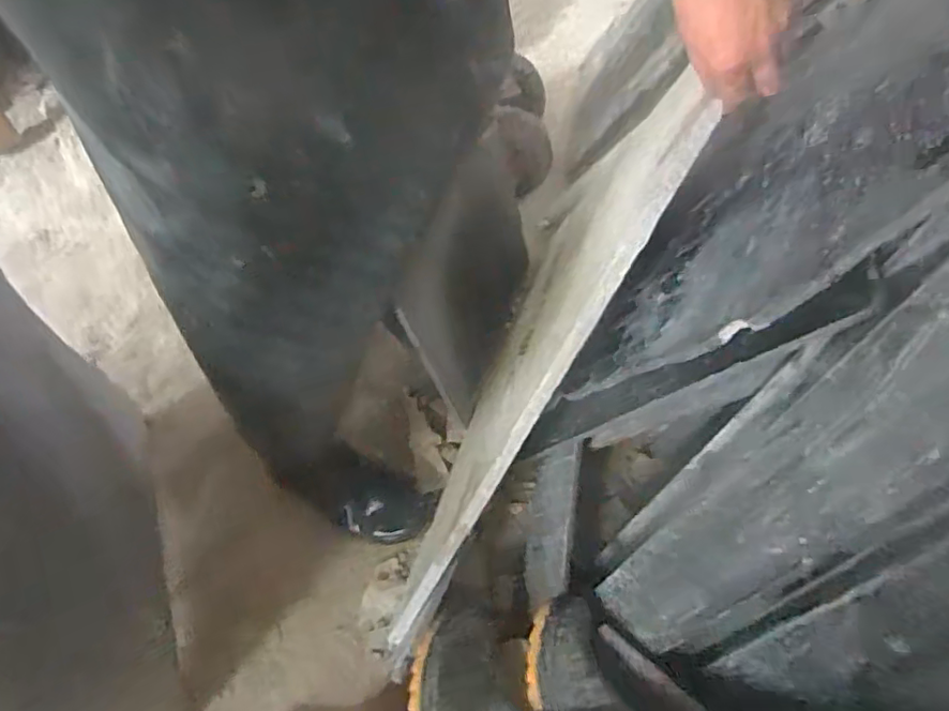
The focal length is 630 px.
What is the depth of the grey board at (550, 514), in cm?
78.6
